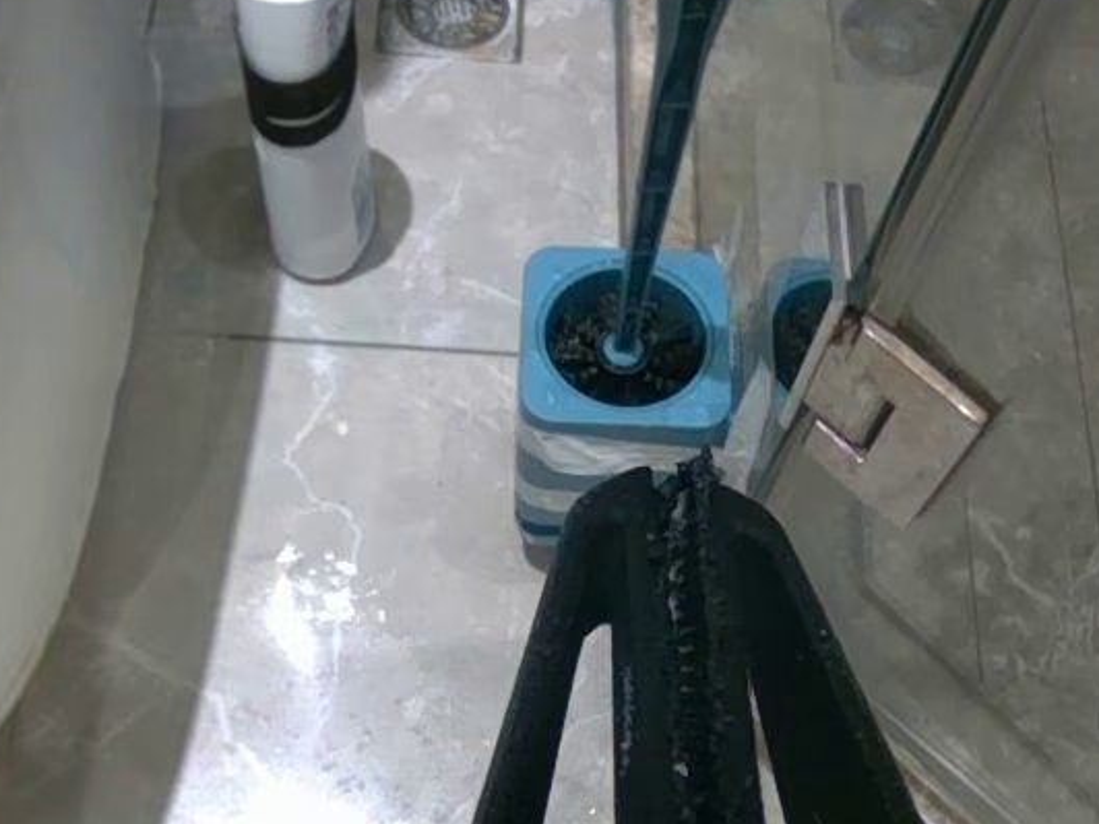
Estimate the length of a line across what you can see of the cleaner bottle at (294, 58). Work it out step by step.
Real span ≈ 6.1 cm
Edge pixels: (244, 65), (356, 50)
Span in pixels = √((356 − 244)² + (65 − 50)²) = 113 px
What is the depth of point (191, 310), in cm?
82.4
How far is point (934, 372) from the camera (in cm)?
44.5
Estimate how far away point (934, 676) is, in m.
0.606
